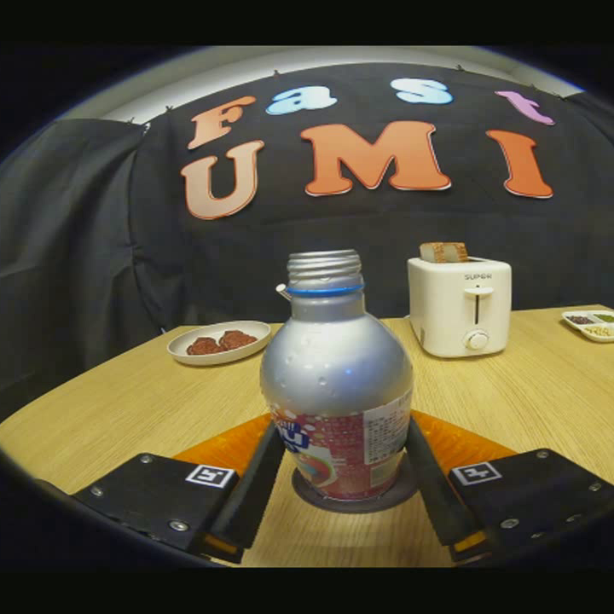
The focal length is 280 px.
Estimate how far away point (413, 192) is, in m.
0.68
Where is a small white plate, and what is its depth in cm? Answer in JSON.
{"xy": [250, 327], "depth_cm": 61.2}
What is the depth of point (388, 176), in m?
0.68
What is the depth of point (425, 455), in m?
0.10
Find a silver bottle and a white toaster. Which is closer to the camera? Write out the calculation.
Silver bottle: at (338, 365), depth ≈ 9.6 cm
White toaster: at (459, 291), depth ≈ 37.8 cm
Compare the depths: 9.6 < 37.8
Closer: silver bottle
